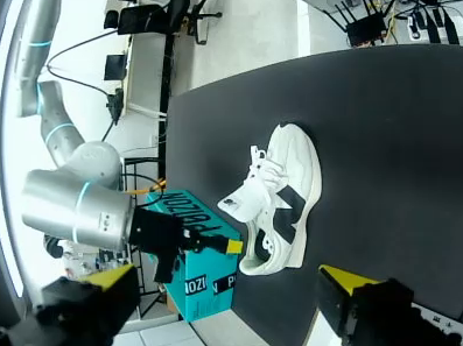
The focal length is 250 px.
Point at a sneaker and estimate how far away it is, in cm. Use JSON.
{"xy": [279, 192], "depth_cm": 41.6}
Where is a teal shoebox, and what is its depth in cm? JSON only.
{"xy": [201, 288], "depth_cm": 62.5}
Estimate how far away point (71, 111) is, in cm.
263.6
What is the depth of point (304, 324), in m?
0.45
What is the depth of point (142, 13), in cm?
205.0
